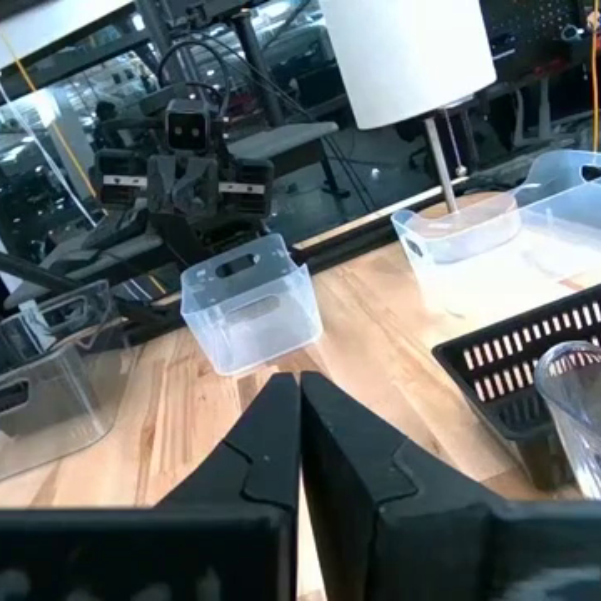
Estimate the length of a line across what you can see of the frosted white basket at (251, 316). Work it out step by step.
Real span ≈ 13.1 cm
Edge pixels: (192, 329), (310, 279)
Apparent span = √((310 - 192)² + (329 - 279)²) = 128 px
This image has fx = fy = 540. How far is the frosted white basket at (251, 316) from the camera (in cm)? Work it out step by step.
Distance from the camera = focal length · real span / apparent span = 540 · 13.1 / 128 = 55.3 cm
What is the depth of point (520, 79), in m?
2.205
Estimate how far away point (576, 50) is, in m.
2.172
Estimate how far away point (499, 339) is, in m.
0.377
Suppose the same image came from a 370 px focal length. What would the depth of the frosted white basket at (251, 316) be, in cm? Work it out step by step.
Distance from the camera = focal length · real span / apparent span = 370 · 13.1 / 128 = 37.9 cm
